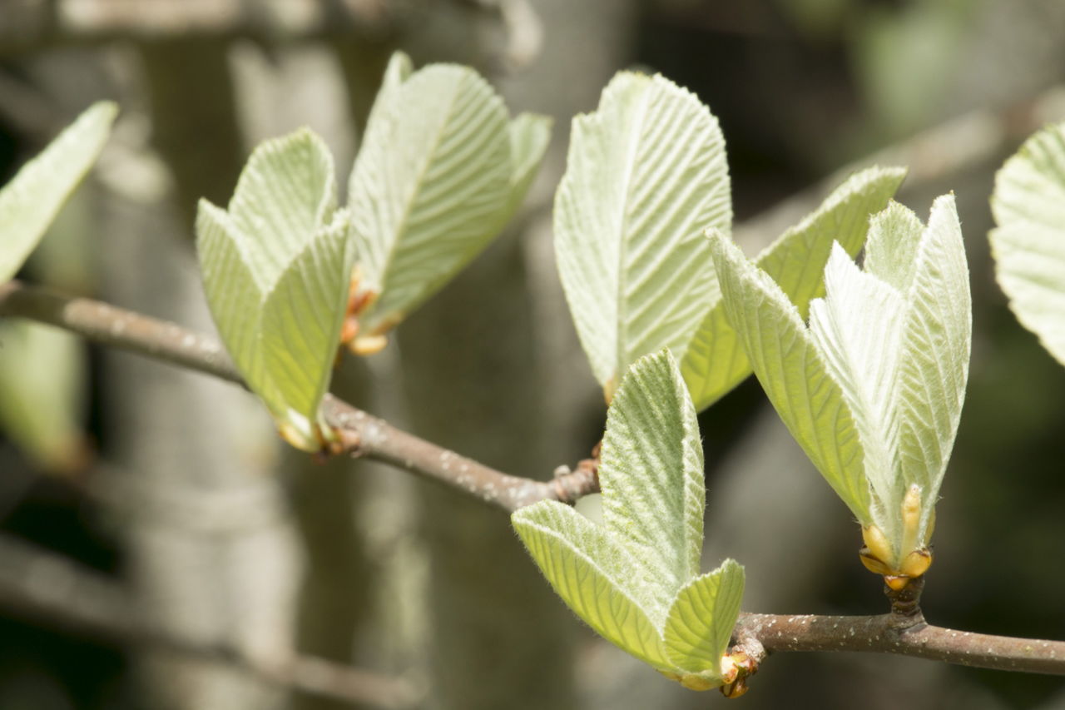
Camera-to-young leaf at (x=870, y=371) range (mm)?
Approx. 224 millimetres.
Check which of the surface at (x=438, y=175) and the yellow bud at (x=911, y=518) is farther from the camera.
The surface at (x=438, y=175).
How far away does the pale green leaf at (x=641, y=220) sit from the point where this was shot (mm)?
Approx. 252 millimetres.
What depth would a depth sensor at the camera report for the leaf midrib at (x=624, y=232) (mm)?
Approx. 252 millimetres.
Need depth of the surface at (x=584, y=270) from the camera. (in mm)
Approx. 257 millimetres.
Compared with the surface at (x=428, y=105), is the surface at (x=890, y=369) closer to the camera?
Yes.
Determine the distance from the leaf midrib at (x=624, y=232) to the pale green leaf at (x=641, y=220). (in mm)
Approx. 3 millimetres.
